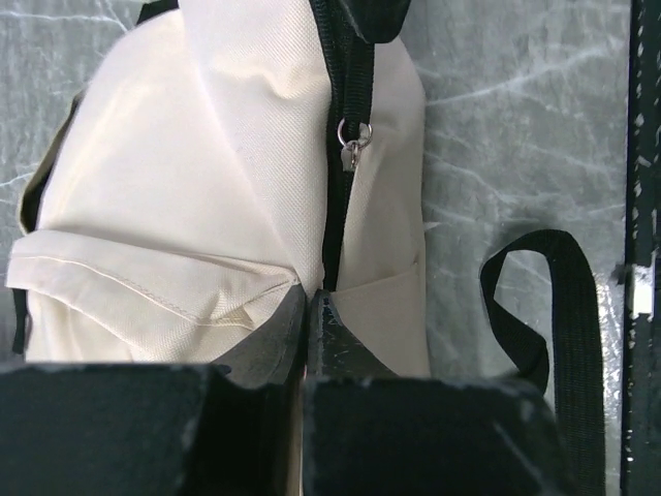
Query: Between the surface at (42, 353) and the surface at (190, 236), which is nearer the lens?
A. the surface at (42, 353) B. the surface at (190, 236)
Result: B
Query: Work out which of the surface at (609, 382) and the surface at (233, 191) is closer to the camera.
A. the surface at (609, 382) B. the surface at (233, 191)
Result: B
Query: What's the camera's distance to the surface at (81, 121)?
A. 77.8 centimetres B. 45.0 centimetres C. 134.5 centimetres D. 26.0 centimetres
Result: D
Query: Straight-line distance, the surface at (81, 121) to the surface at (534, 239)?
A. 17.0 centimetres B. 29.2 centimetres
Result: B
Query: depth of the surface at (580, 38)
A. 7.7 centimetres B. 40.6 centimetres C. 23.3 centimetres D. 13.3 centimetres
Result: C
